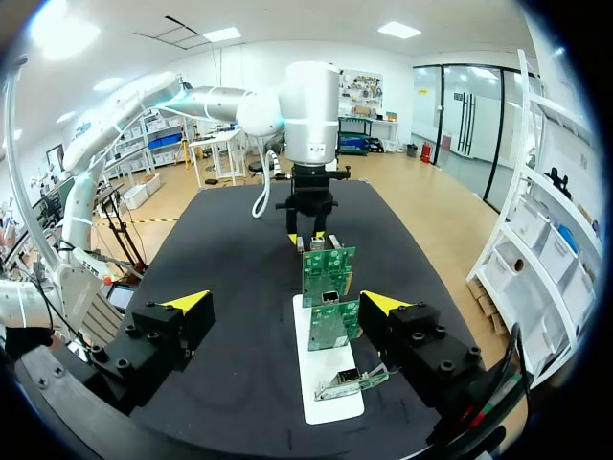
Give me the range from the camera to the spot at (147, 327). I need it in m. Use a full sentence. The spot at (147, 327) sits 0.05 m from the camera.
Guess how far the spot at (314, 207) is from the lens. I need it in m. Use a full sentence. In camera coordinates, the spot at (314, 207) has a depth of 0.37 m.
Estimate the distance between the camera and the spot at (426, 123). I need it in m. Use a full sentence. The range from the camera to the spot at (426, 123) is 3.51 m.
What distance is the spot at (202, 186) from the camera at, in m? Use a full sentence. The distance from the camera to the spot at (202, 186) is 2.68 m.
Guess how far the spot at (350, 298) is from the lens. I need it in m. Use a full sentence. Looking through the camera, the spot at (350, 298) is about 0.34 m away.
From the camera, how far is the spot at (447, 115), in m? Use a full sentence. The image puts the spot at (447, 115) at a depth of 2.74 m.
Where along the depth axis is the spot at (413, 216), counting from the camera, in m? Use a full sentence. The spot at (413, 216) is at a depth of 1.91 m.
